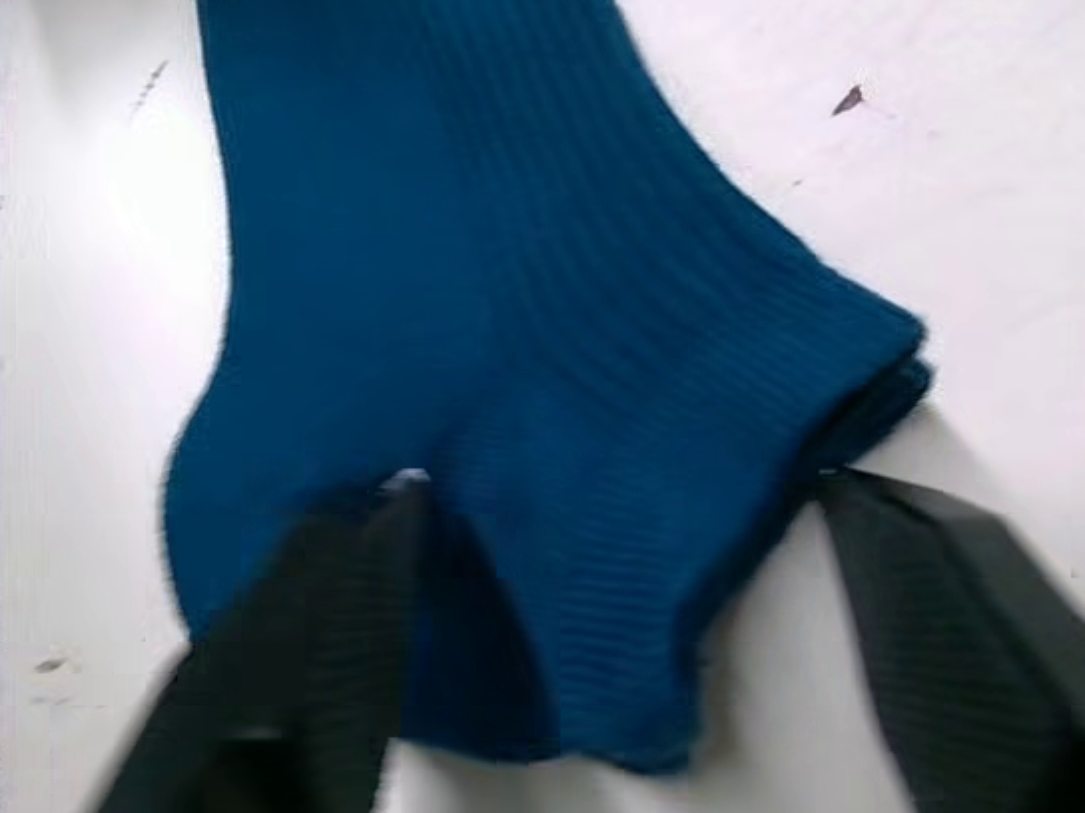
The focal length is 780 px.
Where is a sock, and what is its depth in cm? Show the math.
Pixel: (505, 287)
Edges: (228, 332), (928, 375)
Size in the image = √((928 - 228)² + (375 - 332)²) = 701 px
Actual size ≈ 11.3 cm
Depth = focal length · actual size / size in the image = 780 · 11.3 / 701 = 12.6 cm
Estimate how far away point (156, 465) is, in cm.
12.9
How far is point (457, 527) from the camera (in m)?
0.104
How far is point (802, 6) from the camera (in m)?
0.138
